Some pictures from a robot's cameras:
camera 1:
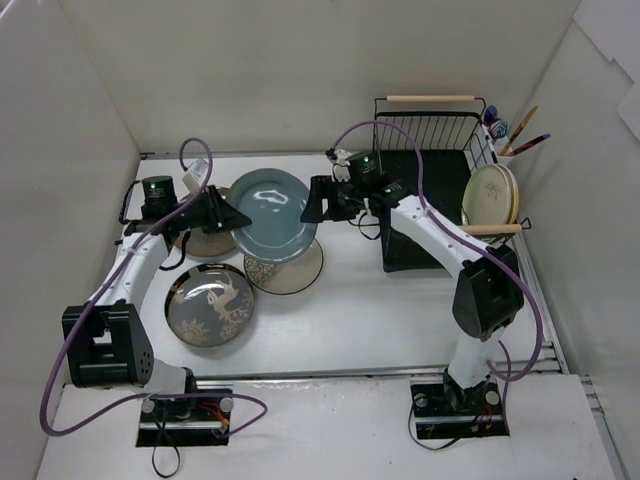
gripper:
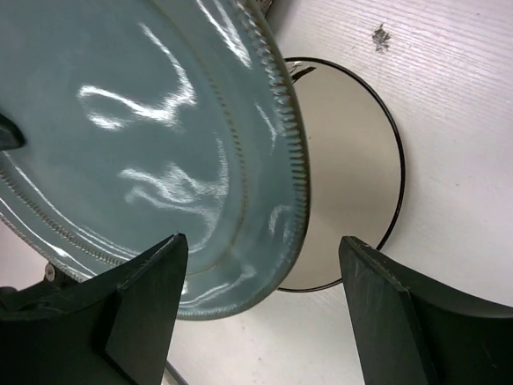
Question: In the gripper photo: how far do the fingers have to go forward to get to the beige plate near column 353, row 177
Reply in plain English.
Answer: 12.4 centimetres more.

